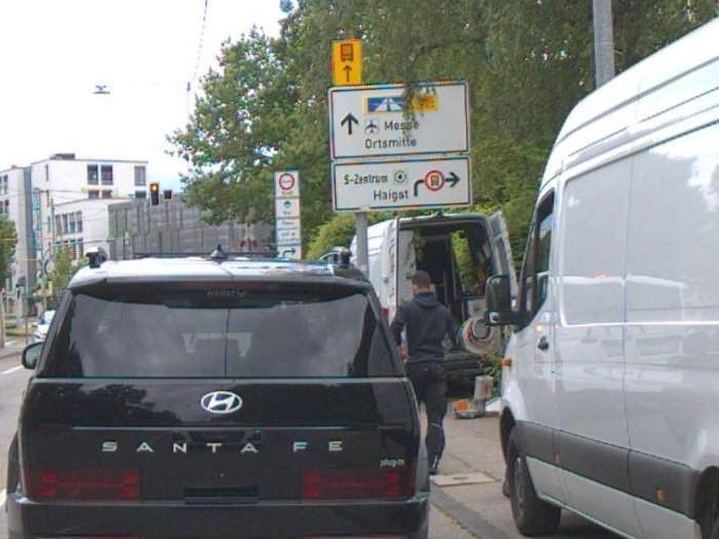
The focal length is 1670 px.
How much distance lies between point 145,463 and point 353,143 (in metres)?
17.8

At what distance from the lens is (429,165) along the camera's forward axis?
2419cm

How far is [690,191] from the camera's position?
7138mm

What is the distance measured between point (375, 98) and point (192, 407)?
58.5 feet

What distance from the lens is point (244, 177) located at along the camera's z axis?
62885mm

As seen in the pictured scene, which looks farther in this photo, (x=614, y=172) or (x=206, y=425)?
(x=614, y=172)

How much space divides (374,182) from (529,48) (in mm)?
3986

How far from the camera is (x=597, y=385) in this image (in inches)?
346

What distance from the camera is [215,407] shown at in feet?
21.5

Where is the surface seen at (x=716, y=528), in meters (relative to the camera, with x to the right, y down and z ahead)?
(1.50, 1.04, 7.15)

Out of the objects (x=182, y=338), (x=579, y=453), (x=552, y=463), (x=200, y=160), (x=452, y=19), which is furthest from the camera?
(x=200, y=160)

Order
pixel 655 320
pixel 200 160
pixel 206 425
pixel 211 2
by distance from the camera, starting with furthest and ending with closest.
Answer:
pixel 200 160 > pixel 211 2 > pixel 655 320 > pixel 206 425

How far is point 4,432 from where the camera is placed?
20541mm

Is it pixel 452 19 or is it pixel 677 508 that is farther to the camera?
pixel 452 19

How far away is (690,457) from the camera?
7327mm

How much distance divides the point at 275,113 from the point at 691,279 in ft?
175

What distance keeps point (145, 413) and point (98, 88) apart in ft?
148

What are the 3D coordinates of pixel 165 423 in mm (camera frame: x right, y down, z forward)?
(-771, 587, 6601)

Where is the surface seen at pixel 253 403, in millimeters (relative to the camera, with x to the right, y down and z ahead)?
(-415, 497, 6492)

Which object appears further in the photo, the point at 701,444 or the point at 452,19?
the point at 452,19

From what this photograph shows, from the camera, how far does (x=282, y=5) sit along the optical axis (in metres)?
64.9

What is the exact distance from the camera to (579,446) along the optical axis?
9.29 metres

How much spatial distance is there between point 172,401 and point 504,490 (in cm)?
702
